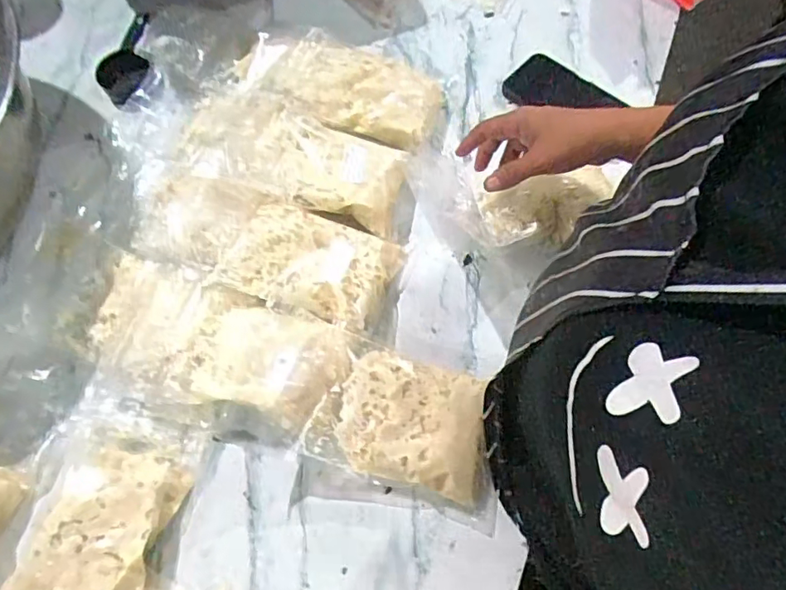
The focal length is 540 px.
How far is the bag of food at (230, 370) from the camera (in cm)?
55.9
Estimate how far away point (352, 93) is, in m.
0.658
